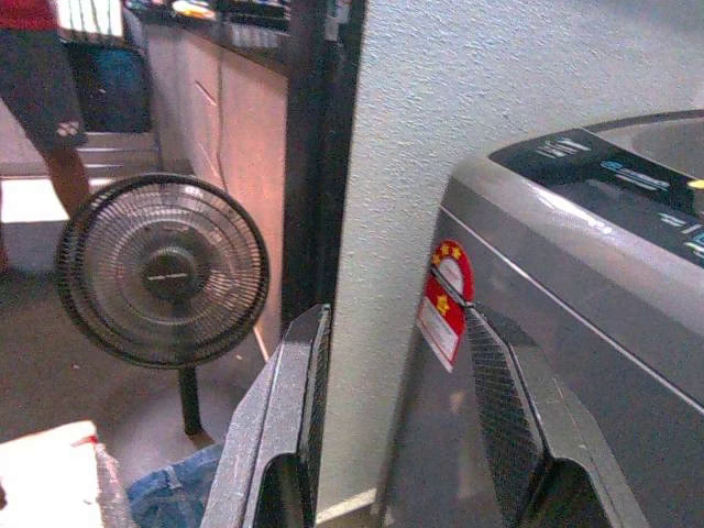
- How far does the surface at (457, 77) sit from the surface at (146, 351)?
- 67.9cm
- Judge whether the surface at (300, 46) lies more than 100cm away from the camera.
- no
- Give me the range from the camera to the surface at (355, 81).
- 44.8cm
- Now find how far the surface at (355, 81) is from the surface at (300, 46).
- 8.3cm
